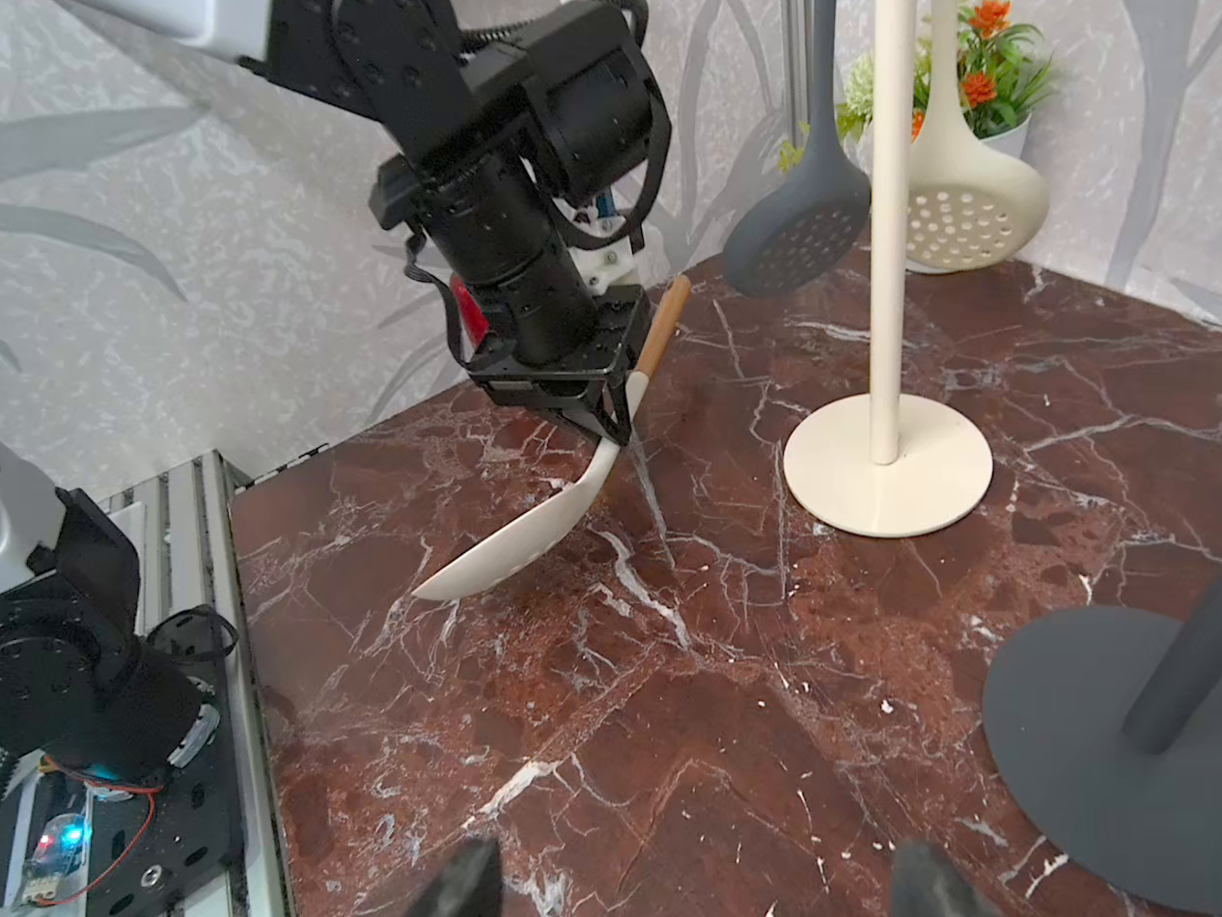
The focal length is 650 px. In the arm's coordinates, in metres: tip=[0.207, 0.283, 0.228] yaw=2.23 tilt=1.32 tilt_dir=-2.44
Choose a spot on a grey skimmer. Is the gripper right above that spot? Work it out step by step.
Grey skimmer: pixel (798, 224)
Spot straight below the gripper: below the image
Gap right in the image ≈ 0.053 m
Gap up in the image ≈ 0.350 m
Image right, in the arm's axes = (cos(yaw), sin(yaw)) = (cos(2.23), sin(2.23)) = (-0.612, 0.790)
Image up, in the arm's axes = (-sin(yaw), cos(yaw)) = (-0.790, -0.612)
Move = gap right × image right + gap up × image up = 0.053 × (-0.612, 0.790) + 0.350 × (-0.790, -0.612) = (-0.309, -0.172) m
Goal = tip + move = (0.207, 0.283) + (-0.309, -0.172) = (-0.102, 0.111) m
Distance to move = √((-0.309)² + (-0.172)²) = 0.354 m
Lined up (within 0.02 m)? 0.354 ≥ 0.02, so no
